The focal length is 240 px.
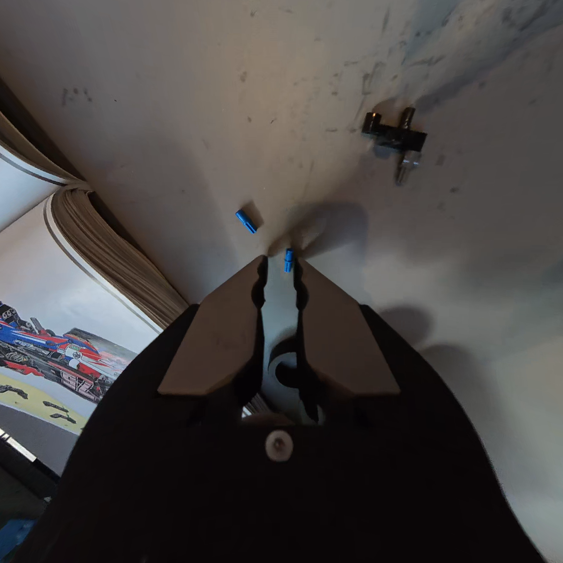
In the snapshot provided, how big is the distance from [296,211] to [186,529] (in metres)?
0.135

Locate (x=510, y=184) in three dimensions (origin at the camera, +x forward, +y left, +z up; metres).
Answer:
(0.126, -0.122, 0.052)

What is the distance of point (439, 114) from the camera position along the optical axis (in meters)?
0.116

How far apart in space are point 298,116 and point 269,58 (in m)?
0.027

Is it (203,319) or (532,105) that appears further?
(532,105)

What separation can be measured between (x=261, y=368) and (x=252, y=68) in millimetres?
137

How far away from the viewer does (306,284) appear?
0.348 feet

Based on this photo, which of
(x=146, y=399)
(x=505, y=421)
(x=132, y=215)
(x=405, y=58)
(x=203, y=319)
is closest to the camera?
(x=146, y=399)

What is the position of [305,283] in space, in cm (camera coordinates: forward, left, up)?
(10.6, -1.1, -0.1)

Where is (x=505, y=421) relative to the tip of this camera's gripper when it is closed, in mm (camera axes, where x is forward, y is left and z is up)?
(48, -190, -134)

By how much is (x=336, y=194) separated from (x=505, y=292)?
0.127 meters

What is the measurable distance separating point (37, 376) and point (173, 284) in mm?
126

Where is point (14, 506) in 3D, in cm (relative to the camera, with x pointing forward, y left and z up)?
(30.7, 34.7, -29.2)

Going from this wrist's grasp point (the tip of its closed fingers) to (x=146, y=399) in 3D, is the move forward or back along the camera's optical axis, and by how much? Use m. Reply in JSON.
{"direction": "back", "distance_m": 0.090}

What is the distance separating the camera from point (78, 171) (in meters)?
0.142

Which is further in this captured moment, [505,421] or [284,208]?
[505,421]

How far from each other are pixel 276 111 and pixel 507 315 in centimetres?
19.3

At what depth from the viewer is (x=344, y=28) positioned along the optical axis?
0.106 metres

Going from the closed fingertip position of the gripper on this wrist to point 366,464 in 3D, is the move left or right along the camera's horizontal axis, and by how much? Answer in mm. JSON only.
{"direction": "right", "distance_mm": 17}

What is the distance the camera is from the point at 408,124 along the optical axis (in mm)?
115

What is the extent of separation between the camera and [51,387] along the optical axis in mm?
186

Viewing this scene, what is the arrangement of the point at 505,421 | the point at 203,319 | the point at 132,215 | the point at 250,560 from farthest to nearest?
the point at 505,421 → the point at 132,215 → the point at 203,319 → the point at 250,560

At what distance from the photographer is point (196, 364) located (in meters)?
0.071

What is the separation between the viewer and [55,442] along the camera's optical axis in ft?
0.886

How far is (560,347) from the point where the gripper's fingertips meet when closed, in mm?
205

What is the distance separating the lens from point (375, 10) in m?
0.103

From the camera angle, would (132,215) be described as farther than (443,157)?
Yes
